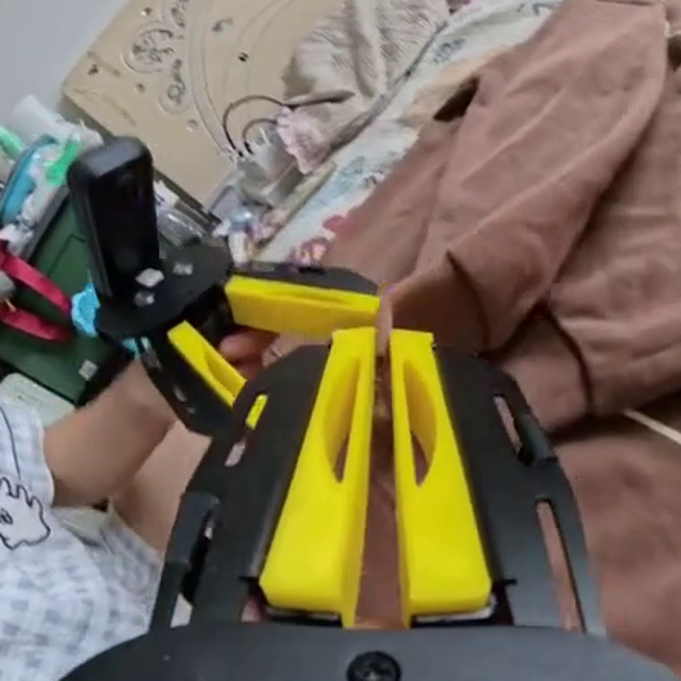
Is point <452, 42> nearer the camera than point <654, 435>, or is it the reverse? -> point <654, 435>
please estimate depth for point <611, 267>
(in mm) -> 273
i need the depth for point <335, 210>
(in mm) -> 837
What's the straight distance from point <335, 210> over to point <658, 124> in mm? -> 622
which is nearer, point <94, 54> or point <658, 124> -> point <658, 124>
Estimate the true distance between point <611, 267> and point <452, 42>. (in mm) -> 968
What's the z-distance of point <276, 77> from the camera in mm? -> 1528
